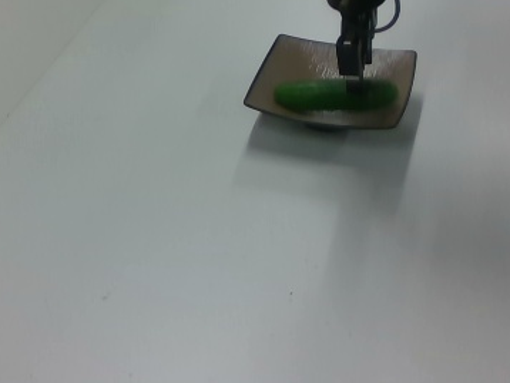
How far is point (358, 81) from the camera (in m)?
1.14
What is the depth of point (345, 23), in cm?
108.7
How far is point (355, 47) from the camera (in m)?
1.07
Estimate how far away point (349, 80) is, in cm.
114.0
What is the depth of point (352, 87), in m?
1.15
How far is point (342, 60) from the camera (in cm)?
109.6
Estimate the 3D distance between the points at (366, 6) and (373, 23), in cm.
7.6
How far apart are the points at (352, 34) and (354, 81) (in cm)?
8.4
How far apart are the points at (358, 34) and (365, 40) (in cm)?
2.0
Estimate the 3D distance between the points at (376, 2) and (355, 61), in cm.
7.8
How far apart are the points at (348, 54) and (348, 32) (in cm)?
2.9
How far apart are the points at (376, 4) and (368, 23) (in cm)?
3.4
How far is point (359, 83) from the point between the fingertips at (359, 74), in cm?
4.0
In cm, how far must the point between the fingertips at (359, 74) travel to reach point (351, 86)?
4.3
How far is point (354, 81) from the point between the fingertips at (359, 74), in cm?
4.5
